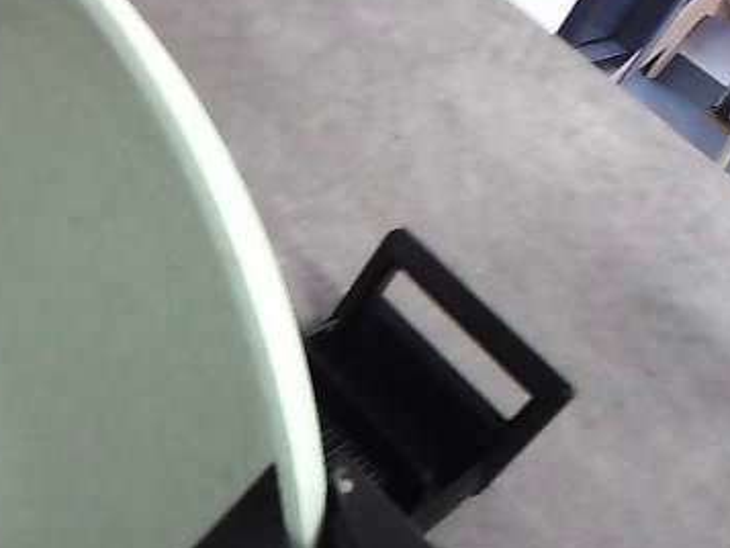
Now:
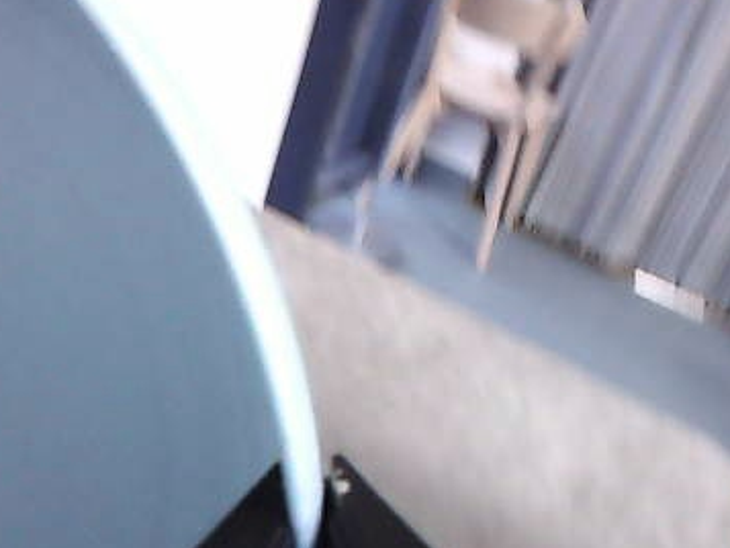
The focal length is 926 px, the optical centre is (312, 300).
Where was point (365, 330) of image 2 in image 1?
[692, 209]
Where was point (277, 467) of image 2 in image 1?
on the gripper
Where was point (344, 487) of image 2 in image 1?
on the gripper
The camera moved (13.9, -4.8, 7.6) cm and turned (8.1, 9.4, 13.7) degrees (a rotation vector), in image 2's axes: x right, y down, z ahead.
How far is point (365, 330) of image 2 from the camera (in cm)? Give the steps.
In image 1: (692, 209)
Lens distortion: small
Corrected for the turn = (692, 209) rotated by (-8.1, -9.4, -13.7) degrees = (508, 276)
Parallax in x = 508 - 365 = 143 px
Pixels from centre = 508 - 312 = 196 px
Depth = (focal length × move right - pixels from centre × move ahead) / parallax = (926 × 13.9 - 196 × 7.6) / 143 = (12871.4 - 1489.6) / 143 = 11381.8 / 143 = 79.6 cm
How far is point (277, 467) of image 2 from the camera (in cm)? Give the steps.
In image 1: it moves with the camera, so can't triangulate
Estimated depth ≈ 12.7 cm
